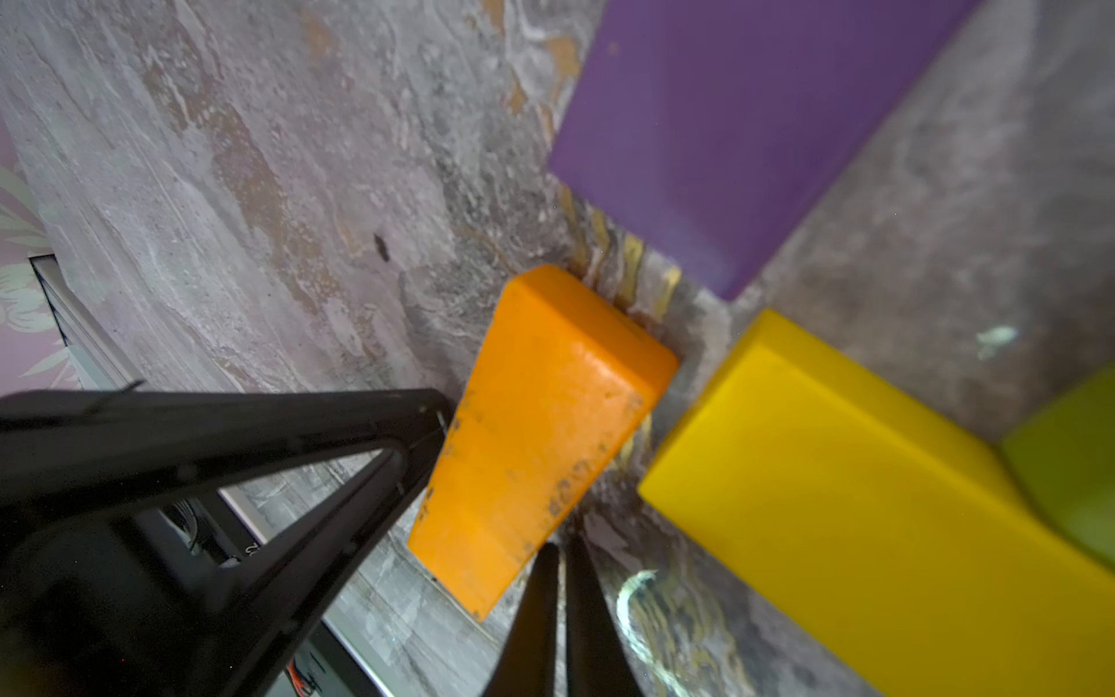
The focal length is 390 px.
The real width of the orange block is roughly 3 centimetres.
